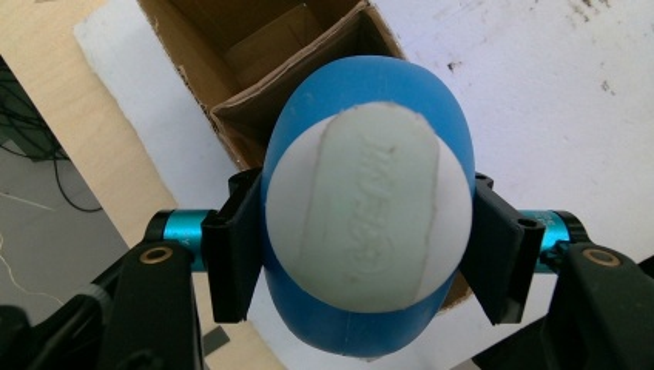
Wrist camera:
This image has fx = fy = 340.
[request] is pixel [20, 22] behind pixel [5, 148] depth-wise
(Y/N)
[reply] N
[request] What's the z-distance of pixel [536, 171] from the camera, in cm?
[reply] 32 centimeters or so.
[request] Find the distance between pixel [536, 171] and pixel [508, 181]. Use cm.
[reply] The distance is about 3 centimeters.
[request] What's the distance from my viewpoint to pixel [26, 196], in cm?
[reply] Around 107 centimeters.
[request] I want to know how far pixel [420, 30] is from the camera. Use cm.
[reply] 32 centimeters.
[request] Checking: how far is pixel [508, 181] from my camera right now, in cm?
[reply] I'd estimate 32 centimeters.
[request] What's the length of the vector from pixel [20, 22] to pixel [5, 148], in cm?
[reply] The distance is about 100 centimeters.
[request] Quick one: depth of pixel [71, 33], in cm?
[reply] Roughly 36 centimeters from the viewpoint.
